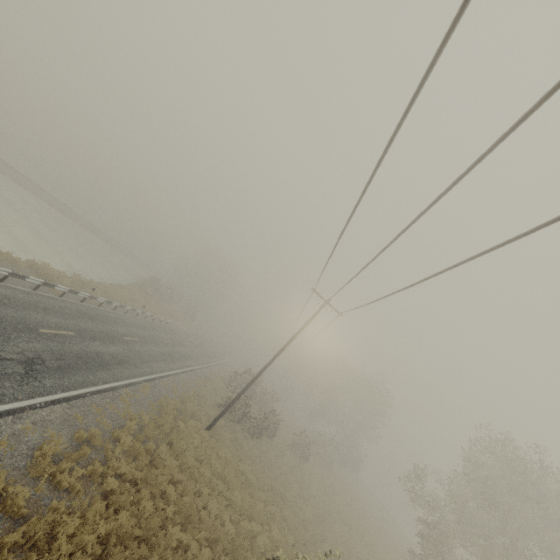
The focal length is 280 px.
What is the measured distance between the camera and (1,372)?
9.19 metres

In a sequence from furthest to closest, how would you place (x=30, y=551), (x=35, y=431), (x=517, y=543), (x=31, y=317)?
(x=517, y=543)
(x=31, y=317)
(x=35, y=431)
(x=30, y=551)

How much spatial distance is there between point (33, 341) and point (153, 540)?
352 inches

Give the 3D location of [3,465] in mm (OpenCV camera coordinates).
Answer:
(-7059, 4739, 7137)

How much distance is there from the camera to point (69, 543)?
6.81 meters

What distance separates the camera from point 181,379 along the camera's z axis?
2305cm

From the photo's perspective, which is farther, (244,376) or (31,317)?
(244,376)

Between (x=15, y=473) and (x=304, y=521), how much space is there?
17.6 meters

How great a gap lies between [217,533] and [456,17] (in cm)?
1497

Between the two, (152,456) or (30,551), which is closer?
(30,551)

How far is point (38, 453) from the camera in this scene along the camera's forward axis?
7.84 m

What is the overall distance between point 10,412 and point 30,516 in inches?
126

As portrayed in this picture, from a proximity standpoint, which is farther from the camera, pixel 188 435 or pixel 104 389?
pixel 188 435

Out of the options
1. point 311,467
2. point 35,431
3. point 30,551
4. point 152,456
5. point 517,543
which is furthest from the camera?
point 311,467

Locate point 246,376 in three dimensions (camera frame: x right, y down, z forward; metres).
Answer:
(-3.92, 11.24, 32.56)

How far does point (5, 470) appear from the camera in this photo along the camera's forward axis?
279 inches
